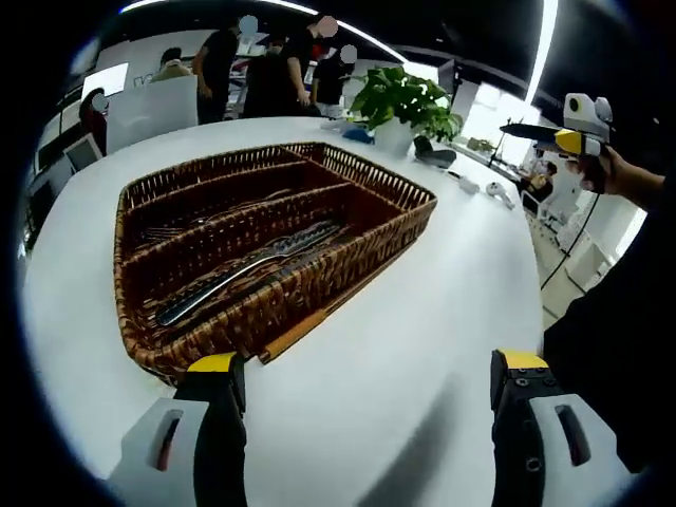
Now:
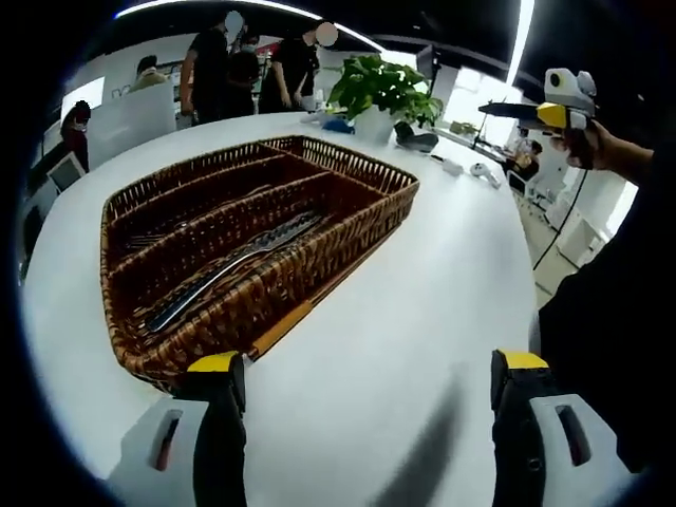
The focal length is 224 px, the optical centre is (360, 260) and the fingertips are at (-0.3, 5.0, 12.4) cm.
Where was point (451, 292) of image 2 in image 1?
[461, 309]
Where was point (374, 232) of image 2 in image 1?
[390, 247]
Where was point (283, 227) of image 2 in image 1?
[301, 234]
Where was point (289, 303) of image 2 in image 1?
[305, 310]
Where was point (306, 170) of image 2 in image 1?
[327, 179]
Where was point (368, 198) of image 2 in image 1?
[387, 212]
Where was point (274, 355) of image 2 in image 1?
[284, 360]
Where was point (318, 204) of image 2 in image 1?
[337, 214]
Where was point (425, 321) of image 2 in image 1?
[434, 336]
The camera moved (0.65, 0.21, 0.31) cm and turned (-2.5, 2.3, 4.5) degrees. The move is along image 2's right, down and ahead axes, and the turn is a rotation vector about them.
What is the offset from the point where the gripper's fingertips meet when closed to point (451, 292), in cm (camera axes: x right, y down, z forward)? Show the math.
Match in image 1: (461, 309)
Lens distortion: small
With the camera's turn undone = (461, 309) rotated by (2.5, -2.3, -4.5) degrees = (453, 291)
Disparity in x = 453 - 451 = 2 px, too small to triangulate
Depth ≈ 21.3 cm
Right of the camera ≈ 9.3 cm
Down from the camera ≈ 3.3 cm
From the fingertips = (right, down, depth) - fingertips = (9.3, 3.3, 21.3) - (-0.3, 5.0, 12.4) = (9.6, -1.7, 8.9) cm
Between the fingers? no
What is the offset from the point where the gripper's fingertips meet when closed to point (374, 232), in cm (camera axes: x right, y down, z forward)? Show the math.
Match in image 1: (390, 247)
Lens distortion: small
With the camera's turn undone = (390, 247) rotated by (2.5, -2.3, -4.5) degrees = (379, 235)
Disparity in x = 379 - 374 = 5 px, too small to triangulate
Depth ≈ 22.4 cm
Right of the camera = (x - centre x) · depth / focal length = (374 - 360) · 22.4 / 224 = 1.4 cm
Down from the camera = (y - centre y) · depth / focal length = (232 - 260) · 22.4 / 224 = -2.8 cm
From the fingertips = (right, down, depth) - fingertips = (1.4, -2.8, 22.4) - (-0.3, 5.0, 12.4) = (1.7, -7.8, 10.0) cm
Between the fingers? no
